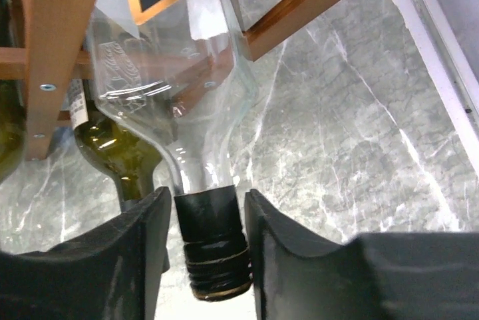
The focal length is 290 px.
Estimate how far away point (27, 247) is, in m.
0.34
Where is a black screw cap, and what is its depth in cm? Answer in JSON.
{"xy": [211, 226], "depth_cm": 11.8}
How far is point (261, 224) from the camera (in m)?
0.10
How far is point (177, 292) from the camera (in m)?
0.29
